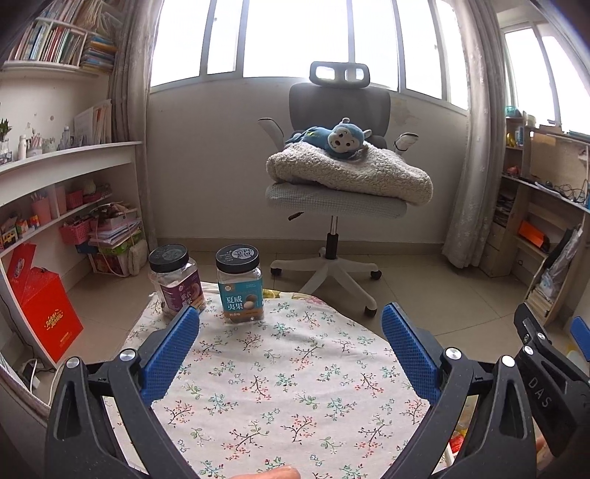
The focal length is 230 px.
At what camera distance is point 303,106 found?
3.193 feet

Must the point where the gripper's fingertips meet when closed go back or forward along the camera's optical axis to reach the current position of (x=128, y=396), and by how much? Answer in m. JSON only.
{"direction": "back", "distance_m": 0.086}

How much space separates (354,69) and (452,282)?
51.98 inches

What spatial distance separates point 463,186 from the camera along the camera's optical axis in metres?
1.095

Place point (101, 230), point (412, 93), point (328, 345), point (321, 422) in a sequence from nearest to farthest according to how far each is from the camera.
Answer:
point (321, 422)
point (328, 345)
point (101, 230)
point (412, 93)

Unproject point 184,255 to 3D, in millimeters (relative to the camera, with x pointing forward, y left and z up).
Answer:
(442, 223, -23)

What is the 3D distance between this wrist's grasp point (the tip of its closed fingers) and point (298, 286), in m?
0.982

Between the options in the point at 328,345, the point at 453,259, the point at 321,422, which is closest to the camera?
the point at 321,422

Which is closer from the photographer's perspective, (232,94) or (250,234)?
(232,94)

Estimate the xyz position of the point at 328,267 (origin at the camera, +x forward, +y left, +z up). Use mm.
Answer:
(996, -170, -104)

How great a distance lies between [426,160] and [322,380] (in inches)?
55.52

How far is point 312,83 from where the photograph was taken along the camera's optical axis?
0.962m

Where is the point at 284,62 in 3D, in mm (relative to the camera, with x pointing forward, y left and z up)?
(1002, 36, 1047)

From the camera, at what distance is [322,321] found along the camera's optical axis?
51.5 cm

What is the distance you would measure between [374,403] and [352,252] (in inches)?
46.19

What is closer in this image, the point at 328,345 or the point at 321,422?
the point at 321,422

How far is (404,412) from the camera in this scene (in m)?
0.276

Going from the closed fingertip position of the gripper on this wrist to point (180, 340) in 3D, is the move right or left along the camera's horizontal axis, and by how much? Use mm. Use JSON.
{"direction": "left", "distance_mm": 51}

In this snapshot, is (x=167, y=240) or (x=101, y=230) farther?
(x=167, y=240)

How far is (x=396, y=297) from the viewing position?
3.296 ft

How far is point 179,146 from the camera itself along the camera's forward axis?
1.137 meters

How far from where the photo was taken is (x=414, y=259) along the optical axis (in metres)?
1.370

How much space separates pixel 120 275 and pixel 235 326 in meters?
1.051

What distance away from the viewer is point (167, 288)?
424mm

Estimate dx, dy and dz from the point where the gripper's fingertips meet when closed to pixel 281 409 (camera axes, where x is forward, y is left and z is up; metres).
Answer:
(0.173, 0.014, -0.239)

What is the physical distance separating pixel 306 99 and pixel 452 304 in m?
1.280

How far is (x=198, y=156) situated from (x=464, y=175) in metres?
1.628
